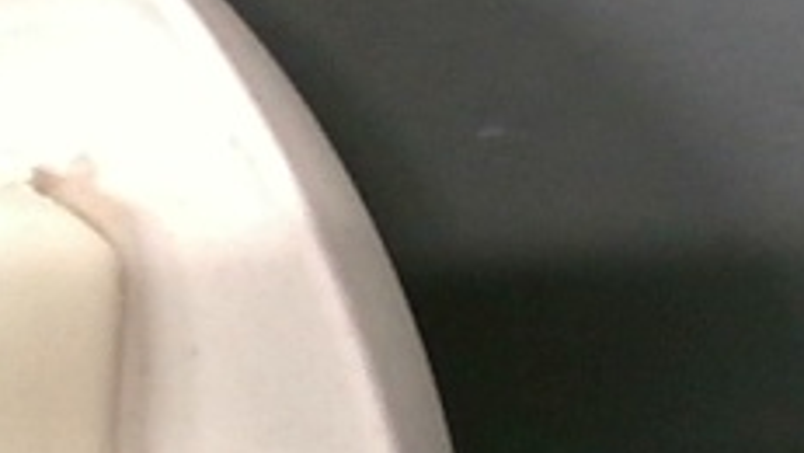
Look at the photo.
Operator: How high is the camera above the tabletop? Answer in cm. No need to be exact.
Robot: 17
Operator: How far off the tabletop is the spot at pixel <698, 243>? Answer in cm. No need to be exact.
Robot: 0
